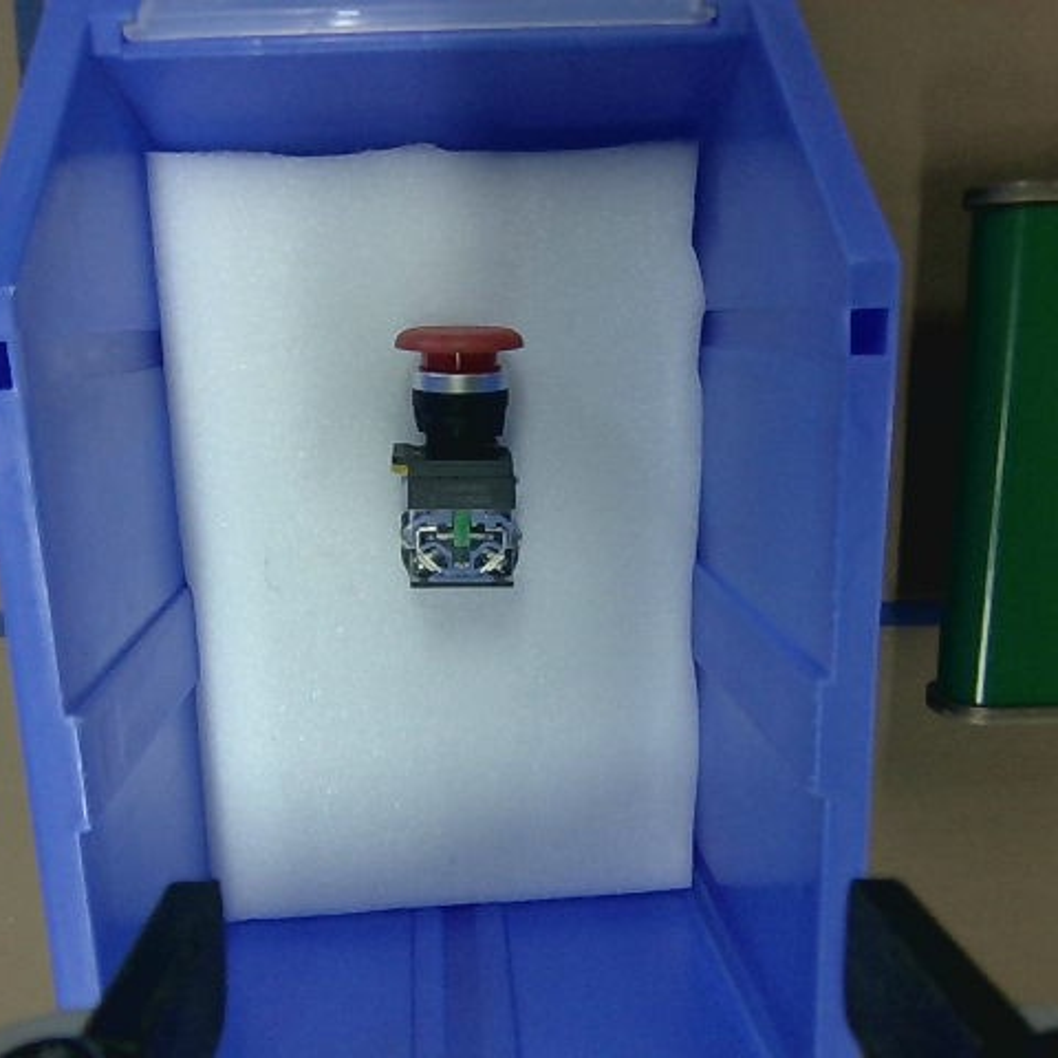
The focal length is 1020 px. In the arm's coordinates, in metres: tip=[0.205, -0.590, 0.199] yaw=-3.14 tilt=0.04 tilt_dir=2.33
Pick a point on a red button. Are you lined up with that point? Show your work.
Red button: pixel (450, 351)
Spot straight below the gripper: (490, 625)
Offset right in the picture ≈ -0.012 m
Offset up in the picture ≈ 0.090 m
Picture right, in the arm's axes = (cos(yaw), sin(yaw)) = (cos(-3.14), sin(-3.14)) = (-1.000, -0.002)
Picture up, in the arm's axes = (-sin(yaw), cos(yaw)) = (0.002, -1.000)
Move = offset right × picture right + offset up × picture up = -0.012 × (-1.000, -0.002) + 0.090 × (0.002, -1.000) = (0.012, -0.090) m
Target = tip + move = (0.205, -0.590) + (0.012, -0.090) = (0.217, -0.680) m
Distance to move = √(0.012² + (-0.090)²) = 0.091 m
Lined up (within 0.02 m)? 0.091 ≥ 0.02, so no
